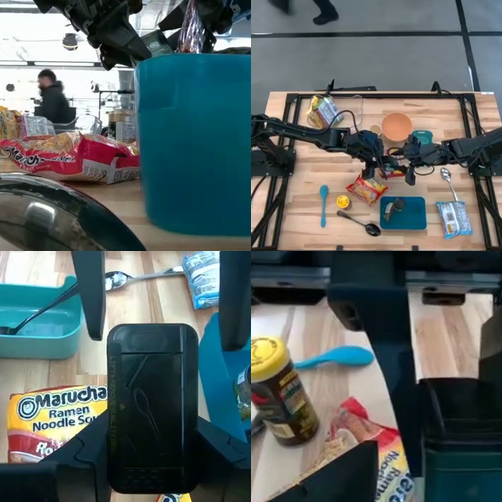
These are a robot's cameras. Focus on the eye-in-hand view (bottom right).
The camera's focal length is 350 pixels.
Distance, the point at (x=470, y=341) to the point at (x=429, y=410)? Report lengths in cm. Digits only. 35.2
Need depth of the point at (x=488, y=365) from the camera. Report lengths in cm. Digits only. 15.1
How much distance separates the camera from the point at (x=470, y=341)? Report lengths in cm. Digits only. 44.9
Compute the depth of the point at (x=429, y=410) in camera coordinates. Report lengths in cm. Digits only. 11.9
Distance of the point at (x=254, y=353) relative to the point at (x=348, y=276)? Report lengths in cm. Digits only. 20.7
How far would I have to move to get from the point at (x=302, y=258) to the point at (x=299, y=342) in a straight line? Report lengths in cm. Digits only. 37.5
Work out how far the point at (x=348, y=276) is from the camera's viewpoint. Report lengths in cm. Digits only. 12.7
